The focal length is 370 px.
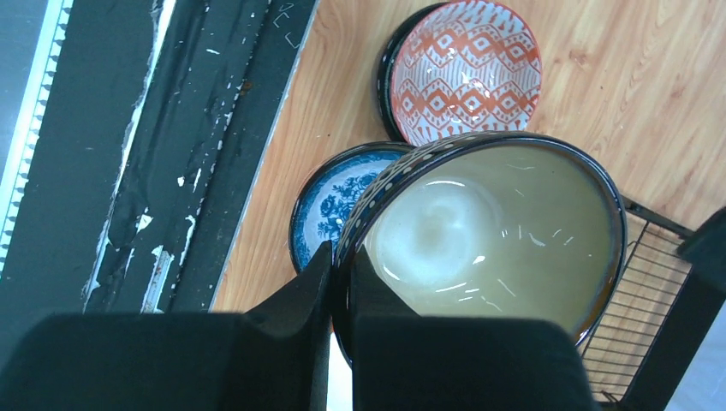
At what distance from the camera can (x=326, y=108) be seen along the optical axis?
32.3 cm

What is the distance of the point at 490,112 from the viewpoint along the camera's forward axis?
0.309m

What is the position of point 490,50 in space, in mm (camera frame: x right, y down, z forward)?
(105, -122, 292)

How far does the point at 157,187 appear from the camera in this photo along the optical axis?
0.292 meters

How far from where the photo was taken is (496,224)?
0.171 metres

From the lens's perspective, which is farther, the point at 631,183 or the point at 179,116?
the point at 631,183

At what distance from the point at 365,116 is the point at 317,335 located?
11.06 inches

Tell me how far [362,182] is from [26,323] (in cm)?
28.0

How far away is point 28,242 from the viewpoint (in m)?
0.268

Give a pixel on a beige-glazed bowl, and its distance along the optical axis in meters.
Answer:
(496, 232), 0.172 meters

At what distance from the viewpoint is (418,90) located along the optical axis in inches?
11.98

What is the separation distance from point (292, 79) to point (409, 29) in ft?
0.348

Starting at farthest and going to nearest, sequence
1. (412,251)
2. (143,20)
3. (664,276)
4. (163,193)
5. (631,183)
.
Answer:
(664,276) > (631,183) > (163,193) > (143,20) > (412,251)

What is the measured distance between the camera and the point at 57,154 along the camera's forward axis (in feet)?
0.854

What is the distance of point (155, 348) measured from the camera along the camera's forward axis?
0.033 meters

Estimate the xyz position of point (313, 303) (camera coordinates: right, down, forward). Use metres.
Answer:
(-0.011, 0.023, 0.086)

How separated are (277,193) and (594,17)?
38.7 cm
